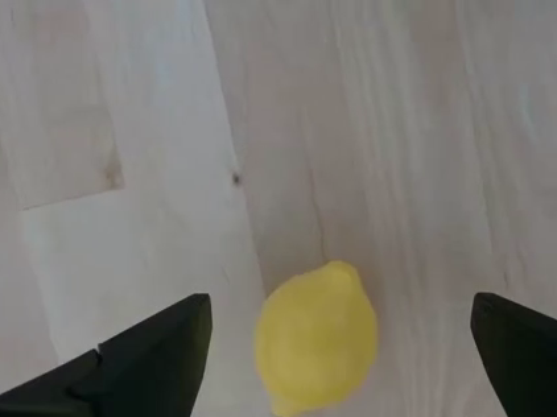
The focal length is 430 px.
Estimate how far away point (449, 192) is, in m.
0.17
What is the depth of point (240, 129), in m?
0.17
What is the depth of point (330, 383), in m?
0.14
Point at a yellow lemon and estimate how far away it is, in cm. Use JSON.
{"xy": [317, 327], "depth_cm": 13.6}
